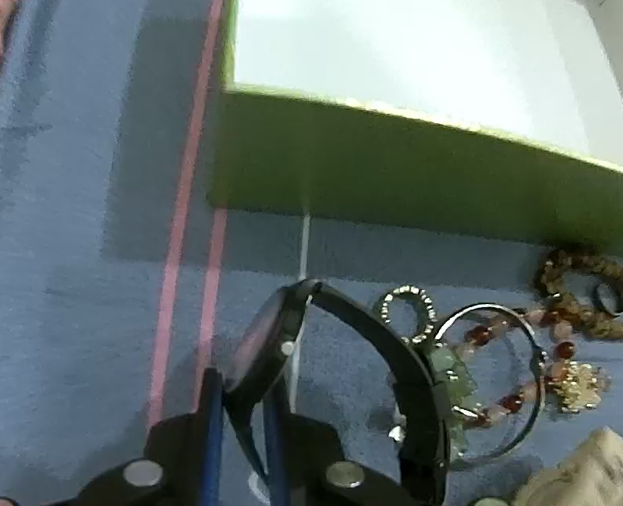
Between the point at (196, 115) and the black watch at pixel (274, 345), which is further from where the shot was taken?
The point at (196, 115)

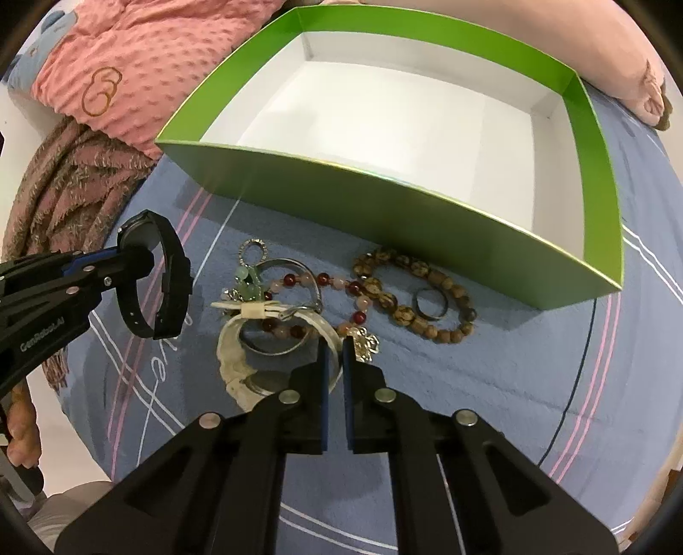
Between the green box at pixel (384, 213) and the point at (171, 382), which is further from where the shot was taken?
The point at (171, 382)

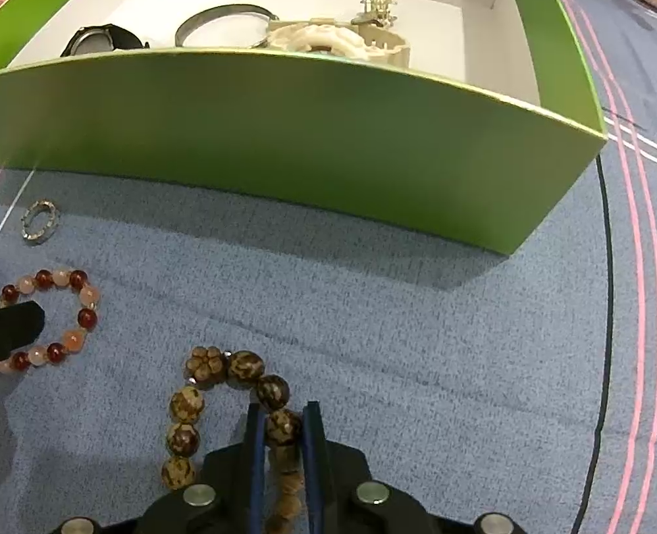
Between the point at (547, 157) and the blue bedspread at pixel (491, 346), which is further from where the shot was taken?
The blue bedspread at pixel (491, 346)

